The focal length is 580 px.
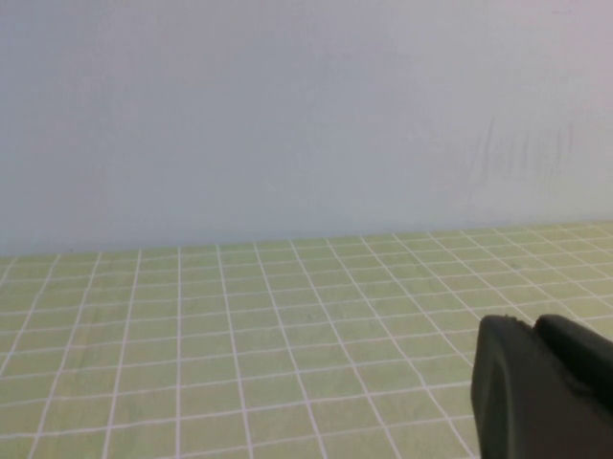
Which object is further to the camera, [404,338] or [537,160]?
[537,160]

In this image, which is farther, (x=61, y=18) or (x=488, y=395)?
(x=61, y=18)

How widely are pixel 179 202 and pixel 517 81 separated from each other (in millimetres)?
471

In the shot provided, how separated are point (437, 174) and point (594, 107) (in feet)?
0.754

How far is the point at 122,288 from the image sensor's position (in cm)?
67.5

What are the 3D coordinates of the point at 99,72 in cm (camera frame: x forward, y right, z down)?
(68.3, -23.8, -19.4)

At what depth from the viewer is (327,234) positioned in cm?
80.8

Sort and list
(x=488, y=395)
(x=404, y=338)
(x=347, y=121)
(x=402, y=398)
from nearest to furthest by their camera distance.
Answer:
(x=488, y=395), (x=402, y=398), (x=404, y=338), (x=347, y=121)

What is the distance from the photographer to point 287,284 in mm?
669

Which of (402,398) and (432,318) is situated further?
(432,318)

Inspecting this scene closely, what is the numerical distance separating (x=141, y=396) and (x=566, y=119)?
0.653 m

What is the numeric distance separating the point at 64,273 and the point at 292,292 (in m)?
0.292

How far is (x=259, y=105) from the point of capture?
0.726 meters

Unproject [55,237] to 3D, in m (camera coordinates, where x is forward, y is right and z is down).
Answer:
(0.758, -0.322, 0.000)

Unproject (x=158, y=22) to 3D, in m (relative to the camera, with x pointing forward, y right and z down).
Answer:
(0.670, -0.166, -0.248)

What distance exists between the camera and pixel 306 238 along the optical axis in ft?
2.627

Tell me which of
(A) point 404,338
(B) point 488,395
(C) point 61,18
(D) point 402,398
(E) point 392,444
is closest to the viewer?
(B) point 488,395

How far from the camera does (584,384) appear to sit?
0.086 m

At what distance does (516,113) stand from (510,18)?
122mm

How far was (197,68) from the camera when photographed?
0.697 m

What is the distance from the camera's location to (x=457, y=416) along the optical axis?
44.6 cm

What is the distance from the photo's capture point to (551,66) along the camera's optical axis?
76.3 cm

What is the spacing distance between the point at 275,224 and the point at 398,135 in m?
0.204
